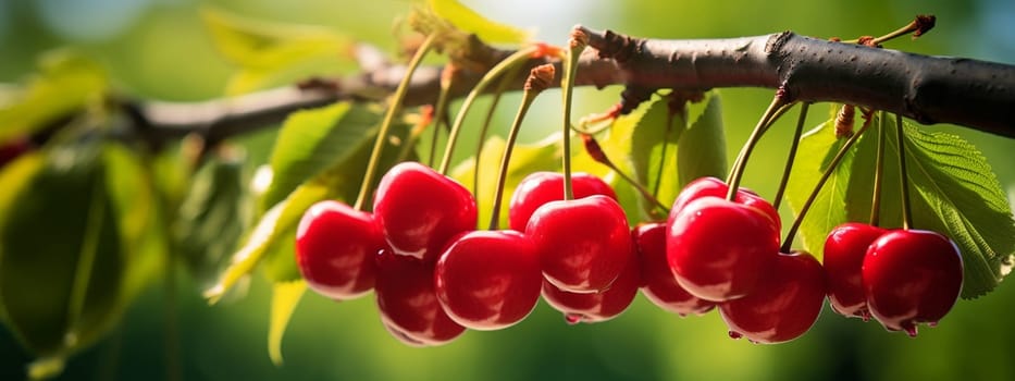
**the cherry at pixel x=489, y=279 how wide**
0.9 in

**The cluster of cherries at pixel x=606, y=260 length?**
5.4 in

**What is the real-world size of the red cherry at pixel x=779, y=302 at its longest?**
0.9 in

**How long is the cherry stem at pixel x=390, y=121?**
1.8 in

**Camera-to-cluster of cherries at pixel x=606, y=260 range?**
11.5 in

